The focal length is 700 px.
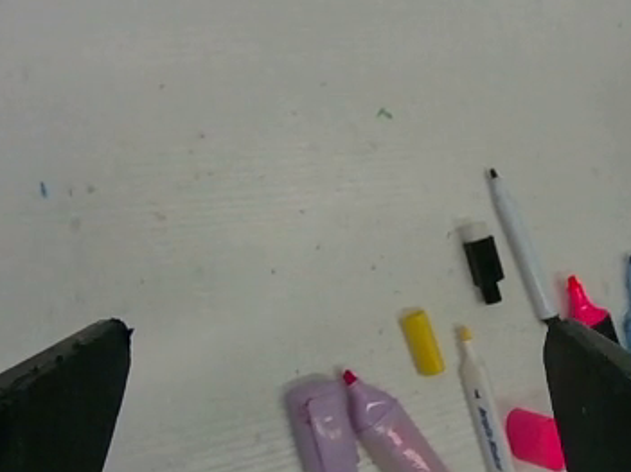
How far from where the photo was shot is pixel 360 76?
0.345 metres

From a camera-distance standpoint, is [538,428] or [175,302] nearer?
[175,302]

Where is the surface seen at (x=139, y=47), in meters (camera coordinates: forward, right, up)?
(0.316, -0.077, 0.084)

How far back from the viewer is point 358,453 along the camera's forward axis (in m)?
0.326

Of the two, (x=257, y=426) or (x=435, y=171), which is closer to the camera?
(x=257, y=426)

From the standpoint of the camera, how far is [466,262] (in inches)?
13.85

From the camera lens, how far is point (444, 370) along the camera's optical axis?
0.343 m

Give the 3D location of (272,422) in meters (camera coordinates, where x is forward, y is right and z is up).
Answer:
(0.317, -0.019, -0.083)

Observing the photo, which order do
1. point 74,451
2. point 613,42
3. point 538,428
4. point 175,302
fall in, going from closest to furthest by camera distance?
1. point 74,451
2. point 175,302
3. point 538,428
4. point 613,42

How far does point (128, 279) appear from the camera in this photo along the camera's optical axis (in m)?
0.306

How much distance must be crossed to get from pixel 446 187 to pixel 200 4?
0.148 meters

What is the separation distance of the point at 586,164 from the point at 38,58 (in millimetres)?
280

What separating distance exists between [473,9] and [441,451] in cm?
23.0

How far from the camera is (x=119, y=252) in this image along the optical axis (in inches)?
12.07

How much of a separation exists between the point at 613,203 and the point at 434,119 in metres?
0.119

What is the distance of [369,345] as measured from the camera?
333 mm

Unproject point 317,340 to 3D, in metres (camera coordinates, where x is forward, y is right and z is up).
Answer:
(0.327, 0.001, -0.048)

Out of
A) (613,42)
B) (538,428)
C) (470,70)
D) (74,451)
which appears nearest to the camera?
(74,451)

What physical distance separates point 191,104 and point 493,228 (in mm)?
162

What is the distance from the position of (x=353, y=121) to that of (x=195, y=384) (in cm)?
14.3

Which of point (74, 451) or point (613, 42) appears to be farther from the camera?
point (613, 42)

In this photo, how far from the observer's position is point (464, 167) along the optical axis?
357 millimetres

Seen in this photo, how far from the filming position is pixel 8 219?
29.6 cm
